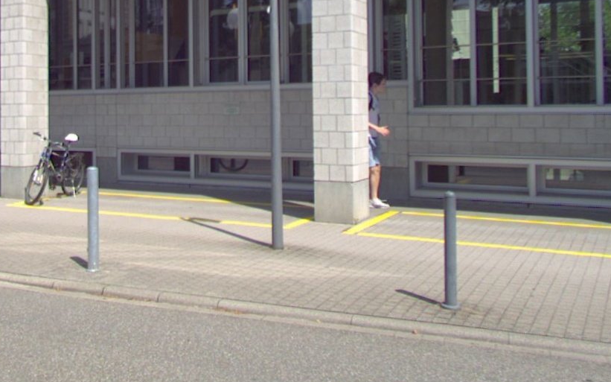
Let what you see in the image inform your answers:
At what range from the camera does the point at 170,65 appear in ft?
44.7

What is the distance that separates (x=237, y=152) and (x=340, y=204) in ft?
12.3

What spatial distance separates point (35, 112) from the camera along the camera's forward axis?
11.5 meters

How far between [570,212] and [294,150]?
12.9ft

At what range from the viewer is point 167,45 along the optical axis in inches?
534

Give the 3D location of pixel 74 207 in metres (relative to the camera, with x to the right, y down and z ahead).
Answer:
(-3.50, 0.29, 11.11)

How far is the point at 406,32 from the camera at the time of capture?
1142cm

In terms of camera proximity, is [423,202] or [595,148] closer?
[595,148]

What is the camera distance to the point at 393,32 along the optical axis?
12.5 metres

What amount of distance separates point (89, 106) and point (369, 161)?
6.37m

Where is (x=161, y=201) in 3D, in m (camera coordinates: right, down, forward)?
(-2.32, 0.19, 12.09)

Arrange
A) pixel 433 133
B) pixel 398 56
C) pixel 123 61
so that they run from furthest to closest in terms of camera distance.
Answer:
pixel 123 61, pixel 398 56, pixel 433 133

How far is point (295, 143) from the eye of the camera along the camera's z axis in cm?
1241

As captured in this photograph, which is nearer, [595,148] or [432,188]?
[595,148]

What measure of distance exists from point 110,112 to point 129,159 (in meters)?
0.96

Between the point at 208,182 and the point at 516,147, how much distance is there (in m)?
5.14

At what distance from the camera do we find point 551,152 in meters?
11.1

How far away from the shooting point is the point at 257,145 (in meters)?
12.6

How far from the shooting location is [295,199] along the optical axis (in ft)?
40.9

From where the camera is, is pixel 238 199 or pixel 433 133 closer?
pixel 433 133

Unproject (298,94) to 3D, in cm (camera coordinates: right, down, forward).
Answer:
(-12, -151, 1228)

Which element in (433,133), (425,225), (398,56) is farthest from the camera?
(398,56)

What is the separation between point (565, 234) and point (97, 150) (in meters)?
8.21
